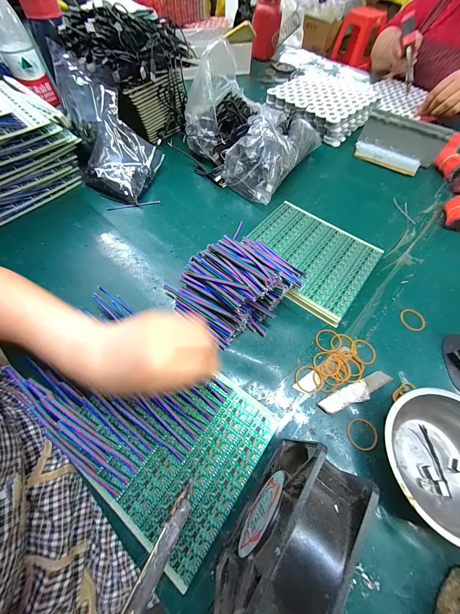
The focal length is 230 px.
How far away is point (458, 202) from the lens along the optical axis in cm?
41.3

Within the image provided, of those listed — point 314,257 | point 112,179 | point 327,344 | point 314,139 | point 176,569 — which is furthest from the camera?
point 314,139

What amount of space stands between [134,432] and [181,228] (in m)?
0.325

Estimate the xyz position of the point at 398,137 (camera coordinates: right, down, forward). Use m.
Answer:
(0.369, -0.370, 0.493)

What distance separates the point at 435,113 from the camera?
0.584 metres

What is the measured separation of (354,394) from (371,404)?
0.025m

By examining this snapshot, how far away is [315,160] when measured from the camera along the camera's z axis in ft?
1.762

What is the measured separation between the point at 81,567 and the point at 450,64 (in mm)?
1413

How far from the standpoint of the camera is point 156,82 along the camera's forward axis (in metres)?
0.461

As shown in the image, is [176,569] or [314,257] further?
[314,257]

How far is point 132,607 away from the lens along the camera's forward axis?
153 mm

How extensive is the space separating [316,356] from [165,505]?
0.768 ft

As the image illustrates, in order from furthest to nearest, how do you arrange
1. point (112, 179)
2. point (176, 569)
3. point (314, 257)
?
point (112, 179), point (314, 257), point (176, 569)

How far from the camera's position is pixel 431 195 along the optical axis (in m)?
0.465

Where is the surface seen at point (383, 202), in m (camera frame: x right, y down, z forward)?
(0.309, -0.209, 0.455)

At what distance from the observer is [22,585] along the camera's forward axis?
23.5 centimetres

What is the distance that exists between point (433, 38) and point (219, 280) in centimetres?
109.8

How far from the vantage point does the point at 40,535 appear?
24.0 cm

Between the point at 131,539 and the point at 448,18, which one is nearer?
the point at 131,539

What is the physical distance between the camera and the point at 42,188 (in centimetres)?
42.0

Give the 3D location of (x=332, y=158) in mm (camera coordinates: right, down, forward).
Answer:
(245, -355, 541)

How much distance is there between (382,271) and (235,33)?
32.20 inches

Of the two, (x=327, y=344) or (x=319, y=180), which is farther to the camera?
(x=319, y=180)
